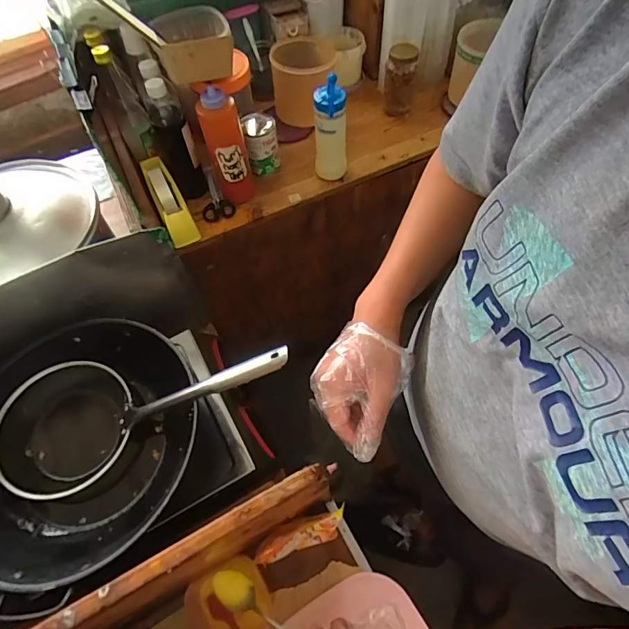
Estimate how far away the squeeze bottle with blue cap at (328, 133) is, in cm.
82.5
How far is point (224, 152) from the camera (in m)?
0.78
